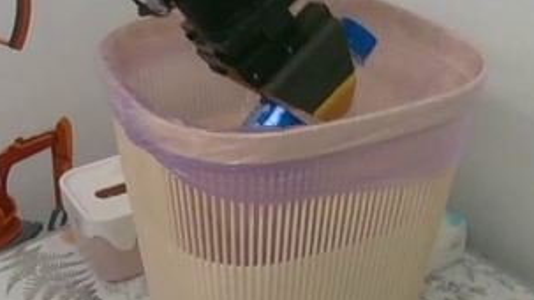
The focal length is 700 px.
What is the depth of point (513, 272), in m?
0.788
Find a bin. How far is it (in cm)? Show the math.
Location: (296, 255)
Edge pixels: (136, 236), (450, 186)
Span in the image = sqrt((450 - 136)^2 + (236 - 186)^2) = 318 px
Physical span: about 23.1 cm
Depth = focal length * physical span / span in the image = 700 * 23.1 / 318 = 50.8 cm
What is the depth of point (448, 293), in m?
0.723
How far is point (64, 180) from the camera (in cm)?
80.5
